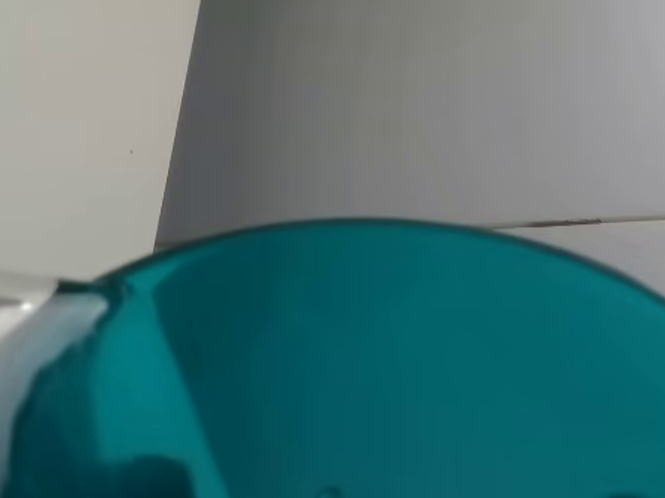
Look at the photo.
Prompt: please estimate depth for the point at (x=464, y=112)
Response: 0.617 metres.

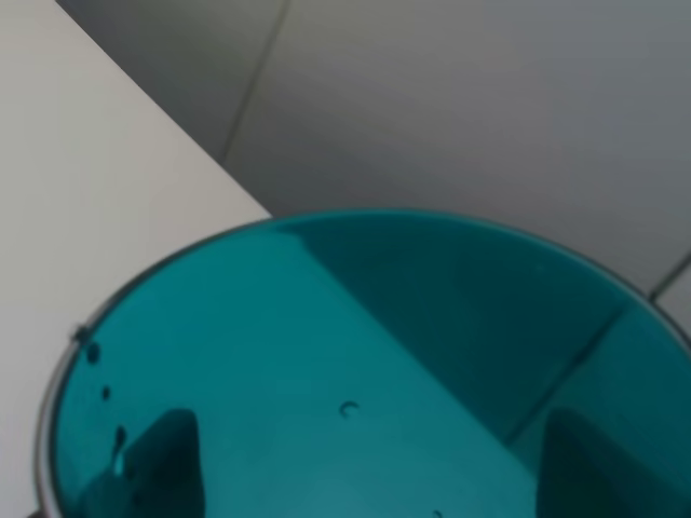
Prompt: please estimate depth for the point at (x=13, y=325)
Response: 0.321 metres.

